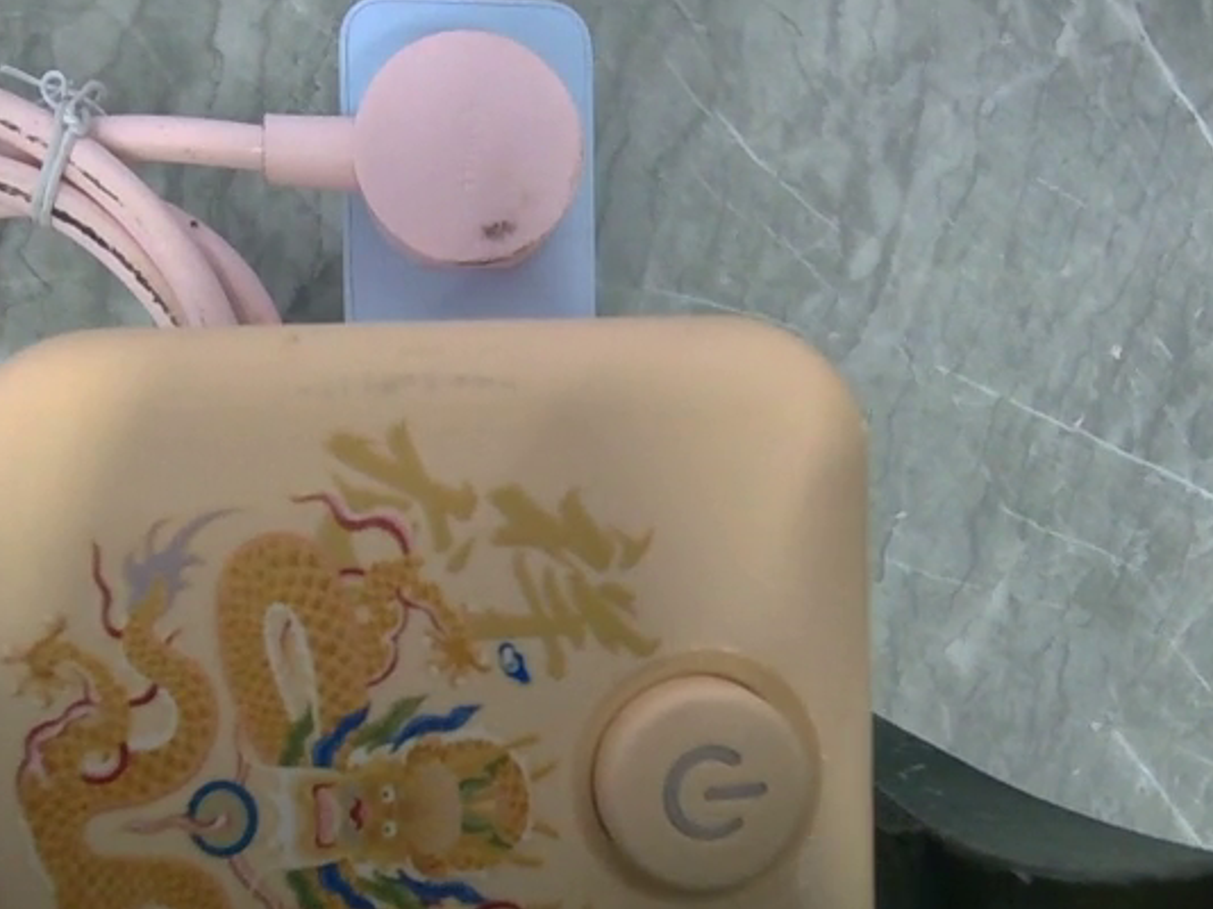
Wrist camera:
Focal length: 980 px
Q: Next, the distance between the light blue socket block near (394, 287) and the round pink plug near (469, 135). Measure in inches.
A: 1.3
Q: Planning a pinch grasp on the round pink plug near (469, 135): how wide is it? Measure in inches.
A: 1.4
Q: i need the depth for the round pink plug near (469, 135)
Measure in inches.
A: 6.0
